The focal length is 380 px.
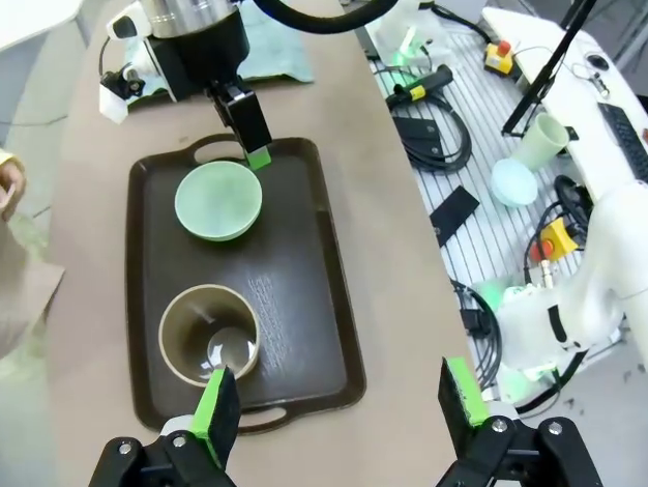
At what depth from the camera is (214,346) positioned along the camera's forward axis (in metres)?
0.438

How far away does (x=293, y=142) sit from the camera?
55.6cm

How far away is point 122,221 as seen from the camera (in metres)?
0.496

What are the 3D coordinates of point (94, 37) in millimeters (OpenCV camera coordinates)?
(-531, -481, 662)

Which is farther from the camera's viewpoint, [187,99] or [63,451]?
[187,99]

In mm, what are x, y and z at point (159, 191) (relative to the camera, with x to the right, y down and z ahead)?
(-245, -79, 522)

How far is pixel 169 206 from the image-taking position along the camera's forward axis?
512 millimetres

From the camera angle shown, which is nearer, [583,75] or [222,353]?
[222,353]

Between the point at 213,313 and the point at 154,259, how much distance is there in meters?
0.154

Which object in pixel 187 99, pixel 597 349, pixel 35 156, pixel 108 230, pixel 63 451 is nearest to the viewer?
pixel 63 451

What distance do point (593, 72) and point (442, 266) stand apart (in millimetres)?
1082

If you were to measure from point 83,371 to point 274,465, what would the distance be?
0.279m

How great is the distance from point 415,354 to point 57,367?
49.1 centimetres

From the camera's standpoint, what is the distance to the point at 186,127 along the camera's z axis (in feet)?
1.882

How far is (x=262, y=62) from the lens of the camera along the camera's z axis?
634mm

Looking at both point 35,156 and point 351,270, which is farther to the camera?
point 35,156

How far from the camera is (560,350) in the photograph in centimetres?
48.5

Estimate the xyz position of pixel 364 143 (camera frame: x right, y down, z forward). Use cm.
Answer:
(6.7, -16.3, 59.7)

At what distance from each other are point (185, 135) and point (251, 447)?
0.474m

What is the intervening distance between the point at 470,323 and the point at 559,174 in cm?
52.5

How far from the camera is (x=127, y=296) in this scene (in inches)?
16.91

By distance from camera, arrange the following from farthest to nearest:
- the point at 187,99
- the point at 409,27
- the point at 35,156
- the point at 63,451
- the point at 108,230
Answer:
the point at 35,156 → the point at 409,27 → the point at 187,99 → the point at 108,230 → the point at 63,451

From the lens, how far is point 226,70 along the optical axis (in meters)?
0.296
